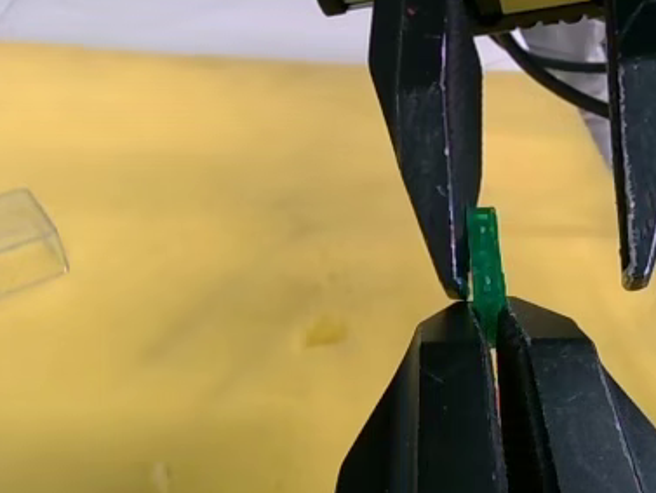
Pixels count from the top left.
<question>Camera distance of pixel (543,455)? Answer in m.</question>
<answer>0.063 m</answer>
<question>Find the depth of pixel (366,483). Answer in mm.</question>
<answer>68 mm</answer>
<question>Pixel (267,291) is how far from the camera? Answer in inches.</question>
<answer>11.6 in</answer>
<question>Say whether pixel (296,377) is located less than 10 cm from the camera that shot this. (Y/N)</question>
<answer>N</answer>
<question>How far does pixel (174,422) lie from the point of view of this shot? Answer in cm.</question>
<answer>24.6 cm</answer>
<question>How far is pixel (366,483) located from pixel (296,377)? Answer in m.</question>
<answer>0.196 m</answer>
